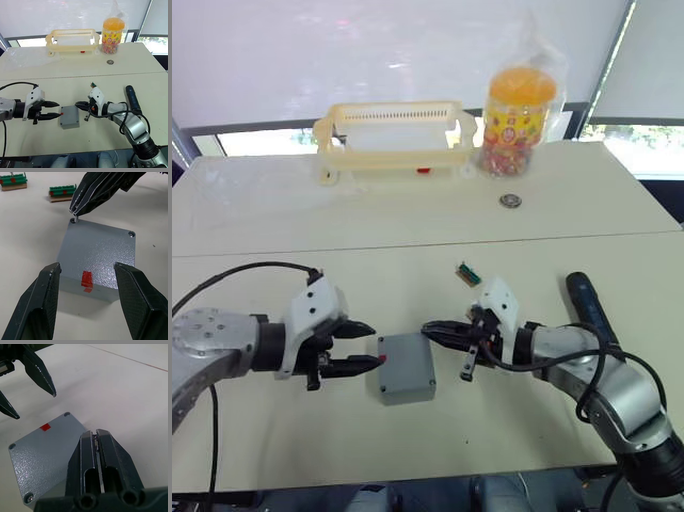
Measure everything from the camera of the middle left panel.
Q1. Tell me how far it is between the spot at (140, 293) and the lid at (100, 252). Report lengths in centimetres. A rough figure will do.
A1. ~8cm

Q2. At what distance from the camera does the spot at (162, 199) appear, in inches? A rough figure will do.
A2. ~11in

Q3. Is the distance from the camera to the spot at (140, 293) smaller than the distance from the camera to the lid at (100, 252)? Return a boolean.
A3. true

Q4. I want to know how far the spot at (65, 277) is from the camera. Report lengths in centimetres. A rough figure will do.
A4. ~12cm

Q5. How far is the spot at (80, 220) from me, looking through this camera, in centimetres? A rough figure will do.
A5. ~15cm

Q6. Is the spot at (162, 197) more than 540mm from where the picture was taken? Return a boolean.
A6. false

